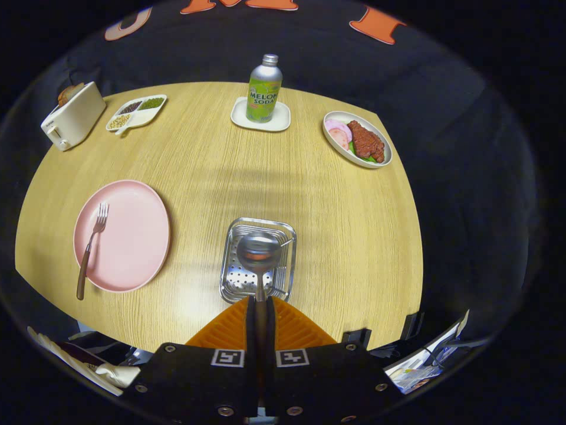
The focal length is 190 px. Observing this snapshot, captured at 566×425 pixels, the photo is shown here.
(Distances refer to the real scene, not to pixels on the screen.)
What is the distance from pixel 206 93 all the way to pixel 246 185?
14.50 inches

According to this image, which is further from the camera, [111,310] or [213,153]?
[213,153]

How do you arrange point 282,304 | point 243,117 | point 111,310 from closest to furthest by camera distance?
point 282,304, point 111,310, point 243,117

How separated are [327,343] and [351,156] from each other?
14.94 inches

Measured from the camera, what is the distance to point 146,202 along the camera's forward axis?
10.14 inches

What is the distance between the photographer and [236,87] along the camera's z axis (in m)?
0.44

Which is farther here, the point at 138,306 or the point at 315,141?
the point at 315,141

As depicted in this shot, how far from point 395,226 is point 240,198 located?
315 millimetres

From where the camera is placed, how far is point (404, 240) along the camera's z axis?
13.64 inches

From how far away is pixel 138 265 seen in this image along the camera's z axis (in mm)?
220

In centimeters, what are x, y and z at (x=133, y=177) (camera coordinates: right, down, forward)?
(-27.4, -8.0, 27.5)

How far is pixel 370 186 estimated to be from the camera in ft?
1.24

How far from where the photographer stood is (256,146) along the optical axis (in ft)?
1.17

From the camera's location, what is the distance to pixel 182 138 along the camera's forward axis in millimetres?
331

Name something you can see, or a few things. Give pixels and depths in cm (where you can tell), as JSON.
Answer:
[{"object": "wooden table", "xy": [210, 159], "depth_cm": 32.4}, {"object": "pink plate", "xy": [138, 236], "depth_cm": 23.8}, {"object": "fork", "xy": [85, 264]}, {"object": "wire cutlery holder", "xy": [286, 231]}, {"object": "spoon", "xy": [259, 252]}]

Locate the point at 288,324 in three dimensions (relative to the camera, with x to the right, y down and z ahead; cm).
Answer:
(0.5, 7.4, 9.4)

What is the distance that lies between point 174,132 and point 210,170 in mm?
153

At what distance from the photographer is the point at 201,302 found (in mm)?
227
